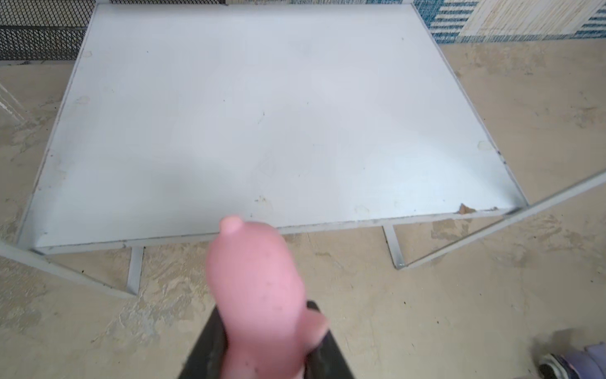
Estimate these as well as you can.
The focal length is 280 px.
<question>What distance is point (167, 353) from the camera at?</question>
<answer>26.0 centimeters</answer>
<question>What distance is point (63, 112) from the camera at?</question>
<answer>15.9 centimeters</answer>
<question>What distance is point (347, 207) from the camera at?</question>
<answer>16.8 centimeters</answer>
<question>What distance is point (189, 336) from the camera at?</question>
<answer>26.9 centimeters</answer>
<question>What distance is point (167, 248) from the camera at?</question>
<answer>29.5 centimeters</answer>
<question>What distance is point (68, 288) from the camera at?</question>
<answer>26.3 centimeters</answer>
